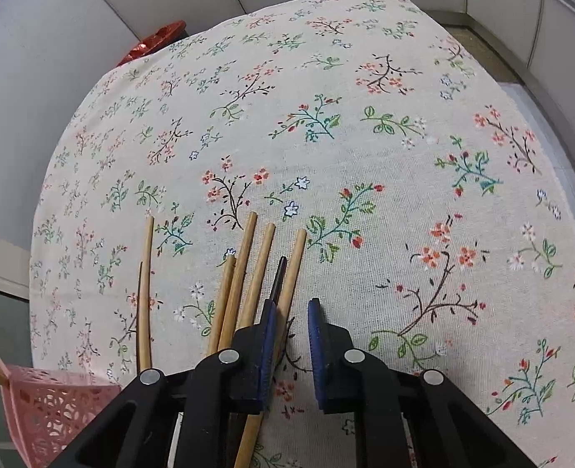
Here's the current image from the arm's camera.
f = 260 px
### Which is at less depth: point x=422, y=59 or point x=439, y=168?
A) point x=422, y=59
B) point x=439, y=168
B) point x=439, y=168

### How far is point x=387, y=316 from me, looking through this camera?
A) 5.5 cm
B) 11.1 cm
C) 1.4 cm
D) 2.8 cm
B) 11.1 cm

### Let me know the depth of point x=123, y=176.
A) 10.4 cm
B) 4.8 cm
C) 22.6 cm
C) 22.6 cm

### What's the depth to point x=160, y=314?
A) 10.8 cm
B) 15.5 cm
B) 15.5 cm

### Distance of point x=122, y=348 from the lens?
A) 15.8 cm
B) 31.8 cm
A) 15.8 cm

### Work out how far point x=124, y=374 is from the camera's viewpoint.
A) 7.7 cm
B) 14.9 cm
B) 14.9 cm

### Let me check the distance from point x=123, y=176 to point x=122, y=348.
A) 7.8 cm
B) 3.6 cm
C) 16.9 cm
C) 16.9 cm

